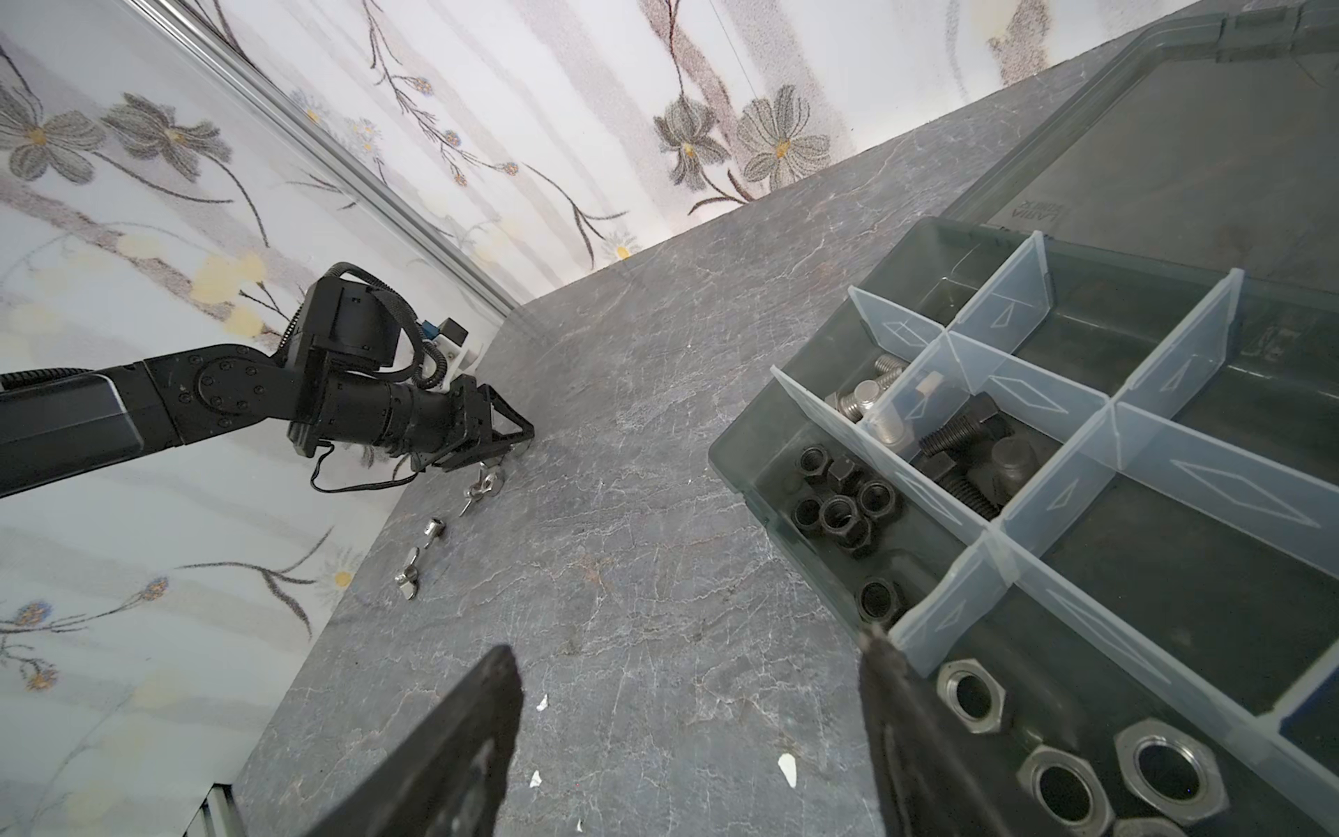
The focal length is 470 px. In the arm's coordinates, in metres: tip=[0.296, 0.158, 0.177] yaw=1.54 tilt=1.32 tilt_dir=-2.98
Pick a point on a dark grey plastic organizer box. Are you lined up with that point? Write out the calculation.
Dark grey plastic organizer box: at (1141, 597)
Where the gripper would land if it went straight down: (930, 787)
Error right in the picture ≈ 0.097 m
Error up in the picture ≈ 0.046 m
Picture right, in the arm's axes = (cos(yaw), sin(yaw)) = (cos(1.54), sin(1.54)) = (0.031, 1.000)
Picture up, in the arm's axes = (-sin(yaw), cos(yaw)) = (-1.000, 0.031)
Move = error right * picture right + error up * picture up = 0.097 * (0.031, 1.000) + 0.046 * (-1.000, 0.031) = (-0.043, 0.098) m
Goal = tip + move = (0.296, 0.158) + (-0.043, 0.098) = (0.253, 0.256) m
Distance to move = sqrt((-0.043)^2 + 0.098^2) = 0.107 m
Lined up (within 0.02 m)? 0.107 >= 0.02, so no
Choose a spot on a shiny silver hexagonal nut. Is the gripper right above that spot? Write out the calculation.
Shiny silver hexagonal nut: at (1169, 765)
Where the gripper would land if it went straight down: (930, 787)
Error right in the picture ≈ 0.076 m
Error up in the picture ≈ -0.002 m
Picture right, in the arm's axes = (cos(yaw), sin(yaw)) = (cos(1.54), sin(1.54)) = (0.031, 1.000)
Picture up, in the arm's axes = (-sin(yaw), cos(yaw)) = (-1.000, 0.031)
Move = error right * picture right + error up * picture up = 0.076 * (0.031, 1.000) + (-0.002) * (-1.000, 0.031) = (0.004, 0.076) m
Goal = tip + move = (0.296, 0.158) + (0.004, 0.076) = (0.300, 0.234) m
Distance to move = sqrt(0.004^2 + 0.076^2) = 0.076 m
Lined up (within 0.02 m)? 0.076 >= 0.02, so no
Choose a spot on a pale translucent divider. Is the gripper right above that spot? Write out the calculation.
Pale translucent divider: at (1006, 309)
Where the gripper would land if it went straight down: (930, 787)
Error right in the picture ≈ 0.111 m
Error up in the picture ≈ 0.169 m
Picture right, in the arm's axes = (cos(yaw), sin(yaw)) = (cos(1.54), sin(1.54)) = (0.031, 1.000)
Picture up, in the arm's axes = (-sin(yaw), cos(yaw)) = (-1.000, 0.031)
Move = error right * picture right + error up * picture up = 0.111 * (0.031, 1.000) + 0.169 * (-1.000, 0.031) = (-0.166, 0.116) m
Goal = tip + move = (0.296, 0.158) + (-0.166, 0.116) = (0.130, 0.274) m
Distance to move = sqrt((-0.166)^2 + 0.116^2) = 0.203 m
Lined up (within 0.02 m)? 0.203 >= 0.02, so no
